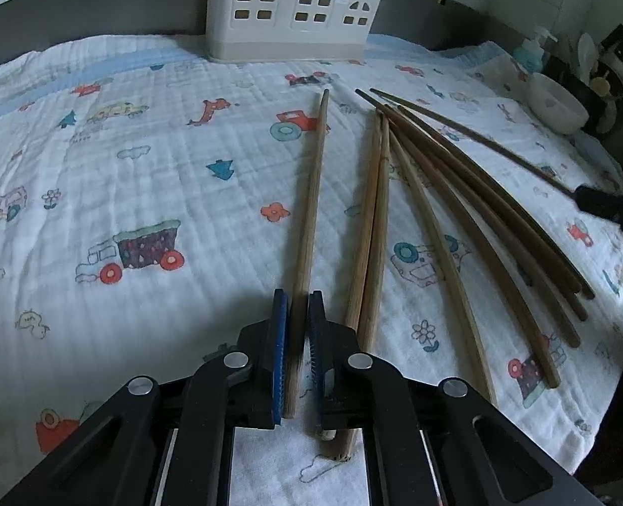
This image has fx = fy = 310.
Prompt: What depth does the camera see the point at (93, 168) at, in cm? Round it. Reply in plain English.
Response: The point at (93, 168) sits 15 cm from the camera.

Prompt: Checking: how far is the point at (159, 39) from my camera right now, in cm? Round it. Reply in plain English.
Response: The point at (159, 39) appears at a camera distance of 24 cm.

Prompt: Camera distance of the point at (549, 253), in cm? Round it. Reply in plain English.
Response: The point at (549, 253) appears at a camera distance of 17 cm.

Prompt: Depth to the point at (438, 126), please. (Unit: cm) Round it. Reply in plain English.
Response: The range from the camera to the point at (438, 126) is 25 cm.

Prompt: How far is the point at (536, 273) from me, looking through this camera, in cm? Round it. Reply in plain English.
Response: Seen from the camera, the point at (536, 273) lies at a depth of 16 cm.

